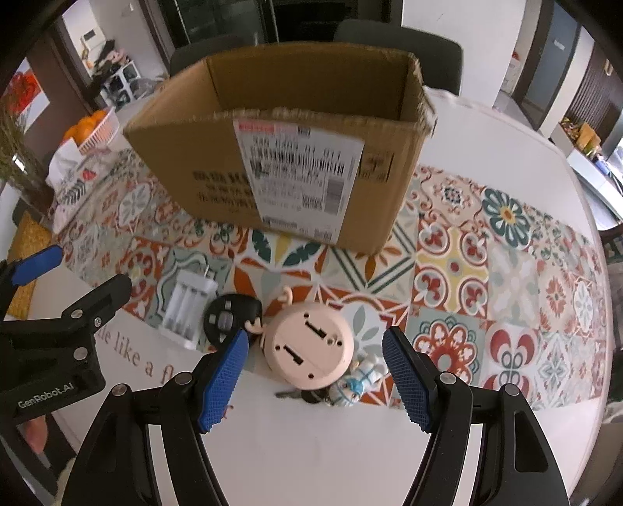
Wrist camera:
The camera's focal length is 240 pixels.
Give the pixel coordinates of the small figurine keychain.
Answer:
<360, 380>
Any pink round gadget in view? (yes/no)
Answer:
yes
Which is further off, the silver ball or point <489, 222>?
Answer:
not found
